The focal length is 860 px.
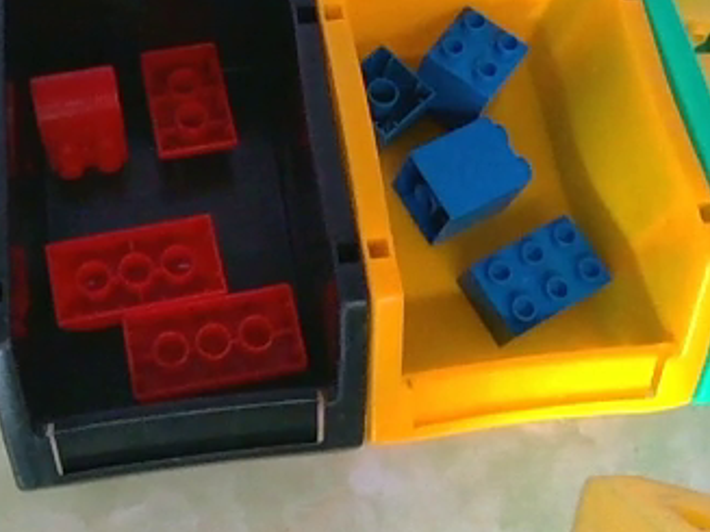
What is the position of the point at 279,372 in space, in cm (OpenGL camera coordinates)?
(-2.8, -3.8, -31.5)

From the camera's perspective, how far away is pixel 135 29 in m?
0.324

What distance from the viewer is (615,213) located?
1.130 feet

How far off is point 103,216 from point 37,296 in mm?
56

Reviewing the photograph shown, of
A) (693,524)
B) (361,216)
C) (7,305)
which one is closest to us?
(693,524)

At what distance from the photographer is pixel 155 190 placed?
34.7 cm

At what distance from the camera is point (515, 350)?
35.5 cm

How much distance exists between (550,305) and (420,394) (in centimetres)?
7.3

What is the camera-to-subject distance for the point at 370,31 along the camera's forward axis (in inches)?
13.95

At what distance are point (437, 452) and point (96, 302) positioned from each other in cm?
14.2

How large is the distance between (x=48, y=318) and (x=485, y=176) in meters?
0.175

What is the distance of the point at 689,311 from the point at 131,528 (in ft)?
0.692

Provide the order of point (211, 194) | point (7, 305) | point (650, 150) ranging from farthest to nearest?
point (211, 194)
point (650, 150)
point (7, 305)

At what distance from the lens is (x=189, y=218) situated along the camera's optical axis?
32.3 centimetres

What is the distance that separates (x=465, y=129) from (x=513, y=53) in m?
0.036

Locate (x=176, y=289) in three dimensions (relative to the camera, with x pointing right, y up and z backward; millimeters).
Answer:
(-67, -9, -317)

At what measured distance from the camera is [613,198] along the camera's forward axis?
1.130 feet

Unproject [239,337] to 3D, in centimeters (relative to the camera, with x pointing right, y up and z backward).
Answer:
(-4.3, -2.6, -31.4)

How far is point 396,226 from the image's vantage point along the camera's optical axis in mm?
361

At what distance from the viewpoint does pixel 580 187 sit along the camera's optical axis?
366 millimetres

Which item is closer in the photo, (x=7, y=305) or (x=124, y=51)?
(x=7, y=305)

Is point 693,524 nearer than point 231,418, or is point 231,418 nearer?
point 693,524

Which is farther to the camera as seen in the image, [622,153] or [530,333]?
[530,333]
